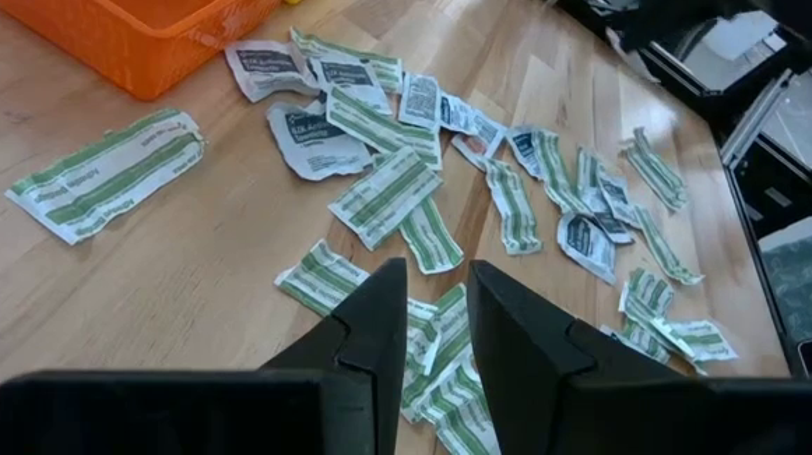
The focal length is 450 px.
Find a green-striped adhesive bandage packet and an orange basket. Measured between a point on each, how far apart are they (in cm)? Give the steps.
Green-striped adhesive bandage packet: pixel (95, 183), depth ≈ 19.9 cm
Orange basket: pixel (155, 34), depth ≈ 18.6 cm
Offset in the image plane ≈ 7.0 cm
Depth offset = 19.9 - 18.6 = 1.3 cm
Total distance = √(offset in the image plane² + depth offset²) = √(7.0² + 1.3²) = 7.1 cm
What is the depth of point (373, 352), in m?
0.063
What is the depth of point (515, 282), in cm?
9.1
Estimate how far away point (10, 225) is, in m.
0.174
